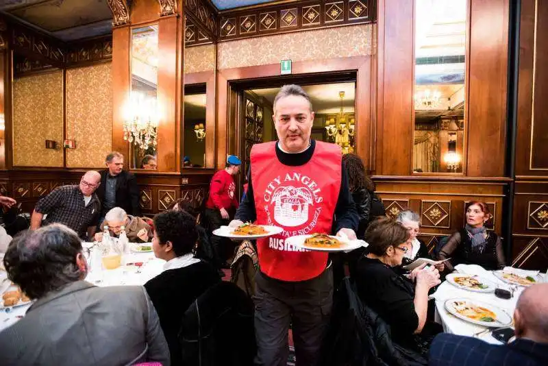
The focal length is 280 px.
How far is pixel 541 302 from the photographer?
0.89 metres

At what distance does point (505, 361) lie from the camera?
0.85 meters

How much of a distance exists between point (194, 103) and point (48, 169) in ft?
15.2

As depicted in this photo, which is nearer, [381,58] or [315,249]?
[315,249]

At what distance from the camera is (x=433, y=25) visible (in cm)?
364

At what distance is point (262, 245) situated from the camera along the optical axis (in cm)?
146

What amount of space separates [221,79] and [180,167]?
2004 millimetres

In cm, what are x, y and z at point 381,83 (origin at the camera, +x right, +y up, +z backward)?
(143, 132, -372)

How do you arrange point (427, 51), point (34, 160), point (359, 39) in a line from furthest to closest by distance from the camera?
point (34, 160) > point (359, 39) > point (427, 51)

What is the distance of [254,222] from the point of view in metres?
1.91

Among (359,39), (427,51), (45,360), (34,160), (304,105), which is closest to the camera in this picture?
(45,360)

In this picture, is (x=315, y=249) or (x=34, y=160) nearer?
(x=315, y=249)

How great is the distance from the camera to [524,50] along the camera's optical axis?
11.1 ft

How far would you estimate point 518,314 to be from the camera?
3.06 feet

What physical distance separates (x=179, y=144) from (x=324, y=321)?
12.3 feet

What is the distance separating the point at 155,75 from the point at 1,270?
3.71 m

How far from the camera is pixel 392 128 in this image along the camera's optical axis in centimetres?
369

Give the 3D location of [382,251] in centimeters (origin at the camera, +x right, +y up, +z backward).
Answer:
(69, -44, -177)

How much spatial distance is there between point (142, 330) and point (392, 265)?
1.51 meters

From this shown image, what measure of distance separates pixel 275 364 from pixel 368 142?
383cm

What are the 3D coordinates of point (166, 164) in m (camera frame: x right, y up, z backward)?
(-1.73, 0.30, -4.50)

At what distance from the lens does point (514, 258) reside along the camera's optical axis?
3414 millimetres
